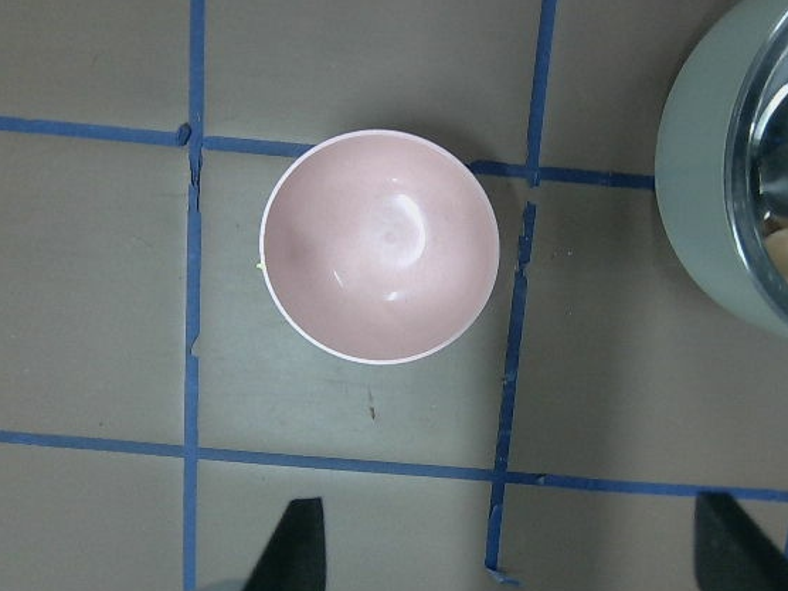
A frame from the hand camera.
The gap between the jaw tips and the pink bowl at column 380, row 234 is about 32.7 cm.
